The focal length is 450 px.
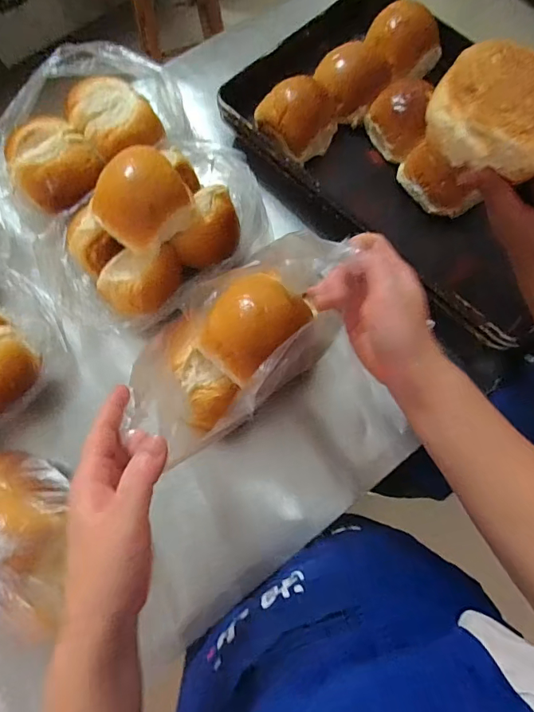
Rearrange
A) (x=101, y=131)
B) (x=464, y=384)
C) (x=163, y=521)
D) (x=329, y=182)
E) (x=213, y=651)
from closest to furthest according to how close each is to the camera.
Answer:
(x=464, y=384) < (x=213, y=651) < (x=163, y=521) < (x=101, y=131) < (x=329, y=182)

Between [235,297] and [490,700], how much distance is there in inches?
15.88

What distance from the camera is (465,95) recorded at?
15.03 inches

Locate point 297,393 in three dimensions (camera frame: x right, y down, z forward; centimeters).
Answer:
(4.7, 5.8, 69.0)

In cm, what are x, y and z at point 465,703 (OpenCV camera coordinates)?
(8.9, 15.6, 20.3)

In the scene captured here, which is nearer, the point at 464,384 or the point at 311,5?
the point at 464,384

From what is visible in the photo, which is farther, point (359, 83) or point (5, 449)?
point (359, 83)

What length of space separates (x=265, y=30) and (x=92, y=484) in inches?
35.59

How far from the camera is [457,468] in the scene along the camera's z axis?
1.177 feet

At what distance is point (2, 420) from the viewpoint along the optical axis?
635 mm

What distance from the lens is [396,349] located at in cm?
35.0

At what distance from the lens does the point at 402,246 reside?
0.724m

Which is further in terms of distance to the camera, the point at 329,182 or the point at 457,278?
the point at 329,182

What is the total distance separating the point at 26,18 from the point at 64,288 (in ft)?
4.732

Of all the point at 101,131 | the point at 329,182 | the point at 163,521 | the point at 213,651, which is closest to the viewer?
the point at 213,651

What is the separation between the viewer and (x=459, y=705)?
0.669ft

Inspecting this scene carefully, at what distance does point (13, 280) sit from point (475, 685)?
675mm

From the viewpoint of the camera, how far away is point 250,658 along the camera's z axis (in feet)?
1.336

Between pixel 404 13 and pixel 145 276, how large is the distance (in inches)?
24.19

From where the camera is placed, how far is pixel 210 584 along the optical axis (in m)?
0.581

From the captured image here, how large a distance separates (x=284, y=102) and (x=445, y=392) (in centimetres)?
55.5

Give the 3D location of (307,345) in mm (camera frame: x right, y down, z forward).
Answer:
(49, -13, 549)

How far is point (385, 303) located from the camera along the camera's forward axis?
13.54 inches
